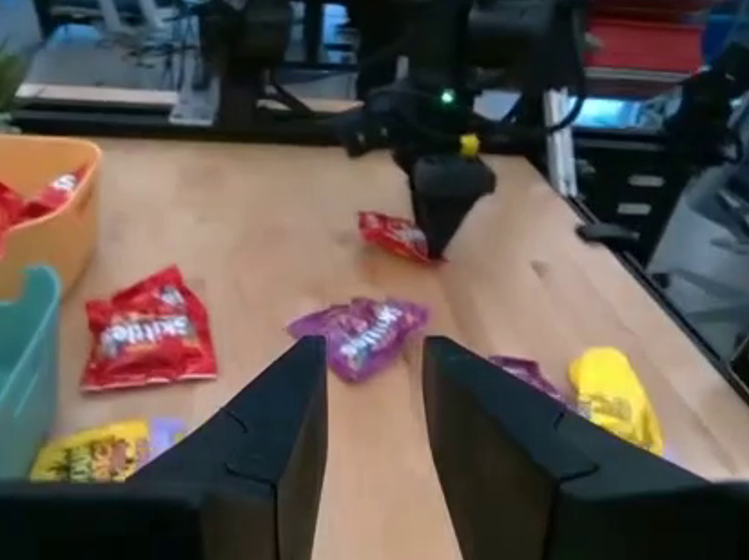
Prompt: Looking at this photo, which direction (right or left) should the gripper shift to line up with the yellow candy packet at [615, 406]?
Response: right

Prompt: left or right: which way does the yellow candy packet at [615, 406] go to reach the purple packet at [367, 327]?
Response: left

Prompt: Is advancing the gripper 7 inches enough to take its fingertips past the purple packet at [367, 327]?
Response: no

